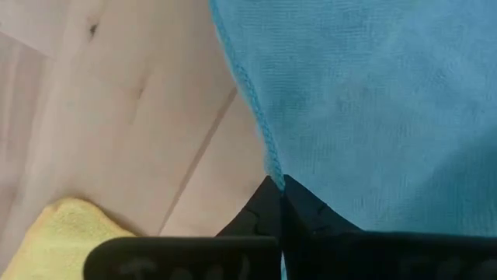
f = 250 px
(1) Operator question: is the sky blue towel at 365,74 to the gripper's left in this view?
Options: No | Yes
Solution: No
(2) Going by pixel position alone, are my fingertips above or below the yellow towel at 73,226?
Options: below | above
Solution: above
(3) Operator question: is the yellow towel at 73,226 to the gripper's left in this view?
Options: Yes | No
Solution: Yes
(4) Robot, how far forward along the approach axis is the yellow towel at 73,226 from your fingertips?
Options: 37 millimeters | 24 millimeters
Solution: 37 millimeters
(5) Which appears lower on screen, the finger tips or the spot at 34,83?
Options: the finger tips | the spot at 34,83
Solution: the finger tips
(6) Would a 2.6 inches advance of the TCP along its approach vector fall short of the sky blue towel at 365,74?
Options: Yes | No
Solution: No
